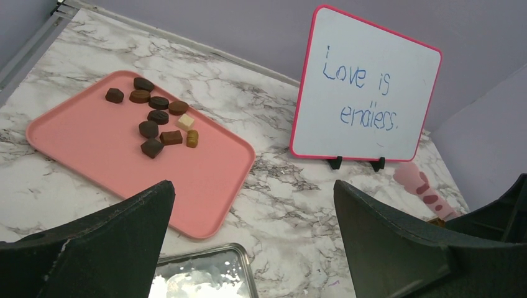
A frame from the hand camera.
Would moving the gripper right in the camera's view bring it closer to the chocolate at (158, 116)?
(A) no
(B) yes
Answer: (A)
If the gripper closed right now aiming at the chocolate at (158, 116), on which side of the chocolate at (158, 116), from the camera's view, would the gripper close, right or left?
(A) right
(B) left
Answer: (A)
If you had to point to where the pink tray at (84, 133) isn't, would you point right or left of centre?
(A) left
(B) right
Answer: (B)
